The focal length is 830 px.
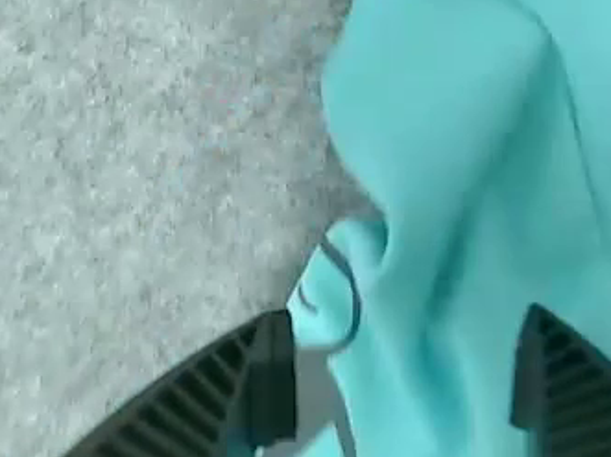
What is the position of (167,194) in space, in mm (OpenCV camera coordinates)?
(-41, -10, 251)

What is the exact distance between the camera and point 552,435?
0.100 meters

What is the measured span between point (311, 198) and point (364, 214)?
0.016m

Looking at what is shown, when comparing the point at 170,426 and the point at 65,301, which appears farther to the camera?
the point at 65,301

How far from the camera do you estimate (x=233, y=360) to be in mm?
120

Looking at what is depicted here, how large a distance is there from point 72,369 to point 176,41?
10.5 cm

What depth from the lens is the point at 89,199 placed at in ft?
0.846

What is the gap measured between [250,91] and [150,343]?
0.081 m

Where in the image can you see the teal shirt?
(567, 157)

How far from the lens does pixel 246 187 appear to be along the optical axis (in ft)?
0.801

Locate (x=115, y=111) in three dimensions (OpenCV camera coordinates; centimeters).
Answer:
(-5.8, -3.6, 25.5)

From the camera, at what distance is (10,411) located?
266 millimetres

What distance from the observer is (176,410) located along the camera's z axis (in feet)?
0.354

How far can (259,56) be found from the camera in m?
0.242

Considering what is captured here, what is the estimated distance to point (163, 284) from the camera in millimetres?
252

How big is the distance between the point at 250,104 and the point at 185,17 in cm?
3.3

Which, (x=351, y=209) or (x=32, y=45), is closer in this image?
(x=351, y=209)

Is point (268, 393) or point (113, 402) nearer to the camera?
point (268, 393)
